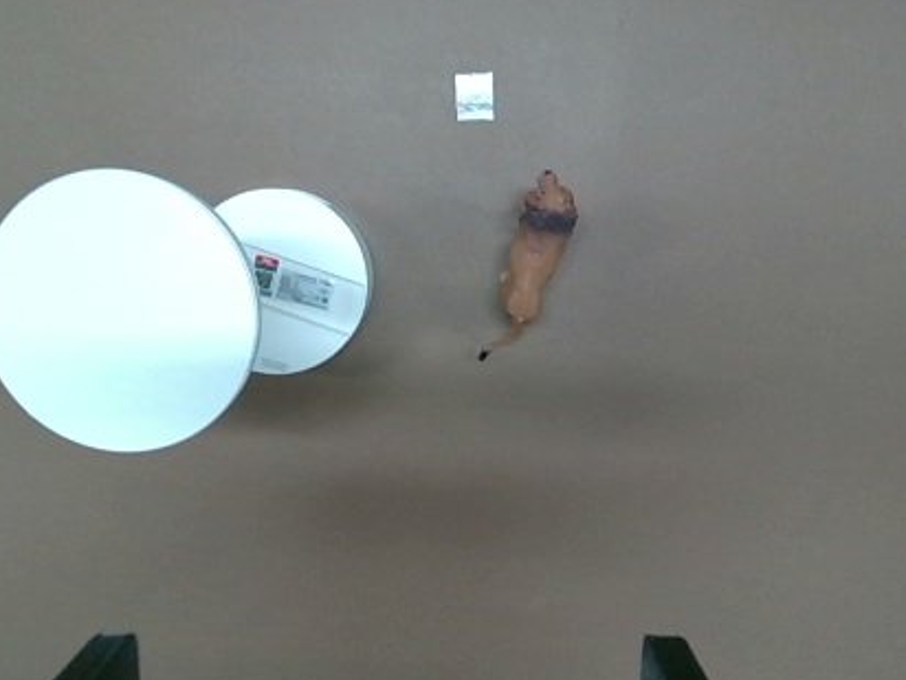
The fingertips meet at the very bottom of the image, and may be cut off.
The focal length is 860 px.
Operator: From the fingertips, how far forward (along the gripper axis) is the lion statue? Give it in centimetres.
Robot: 35.7
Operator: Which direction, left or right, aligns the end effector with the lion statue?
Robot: right
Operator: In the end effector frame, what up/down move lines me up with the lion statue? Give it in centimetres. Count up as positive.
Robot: 7.7
